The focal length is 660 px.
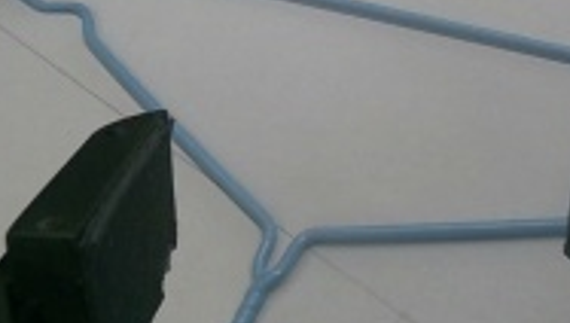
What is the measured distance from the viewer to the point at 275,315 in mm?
197

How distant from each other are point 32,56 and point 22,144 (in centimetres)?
4.7

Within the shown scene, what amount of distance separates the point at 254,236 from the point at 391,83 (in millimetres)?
75

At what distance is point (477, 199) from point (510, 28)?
0.248 feet

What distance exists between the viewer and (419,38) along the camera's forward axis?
0.813 feet

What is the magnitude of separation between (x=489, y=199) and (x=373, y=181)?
0.121ft

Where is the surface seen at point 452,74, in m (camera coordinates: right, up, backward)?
(0.061, 0.031, -0.235)

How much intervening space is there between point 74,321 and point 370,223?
0.470 feet

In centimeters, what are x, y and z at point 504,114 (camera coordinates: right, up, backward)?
(7.5, 1.6, -22.1)

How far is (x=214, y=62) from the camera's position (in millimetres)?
259

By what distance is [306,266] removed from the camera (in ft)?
0.668

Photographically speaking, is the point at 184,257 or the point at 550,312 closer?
the point at 550,312

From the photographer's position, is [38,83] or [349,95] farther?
[38,83]

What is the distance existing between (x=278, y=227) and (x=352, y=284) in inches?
1.22

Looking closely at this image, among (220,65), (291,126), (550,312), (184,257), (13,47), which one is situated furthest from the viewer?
(13,47)

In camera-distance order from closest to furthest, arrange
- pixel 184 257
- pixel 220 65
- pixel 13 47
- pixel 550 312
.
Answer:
pixel 550 312 < pixel 184 257 < pixel 220 65 < pixel 13 47

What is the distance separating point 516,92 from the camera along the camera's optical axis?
22.6 centimetres

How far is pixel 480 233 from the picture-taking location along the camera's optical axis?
7.79 inches

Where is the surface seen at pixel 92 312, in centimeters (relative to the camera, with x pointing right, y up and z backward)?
(-2.1, -1.6, -7.3)

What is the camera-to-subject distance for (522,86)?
0.743ft

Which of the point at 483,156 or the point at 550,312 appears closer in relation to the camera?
the point at 550,312

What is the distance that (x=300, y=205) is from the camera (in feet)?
0.708

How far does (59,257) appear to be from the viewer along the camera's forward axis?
7.1 cm
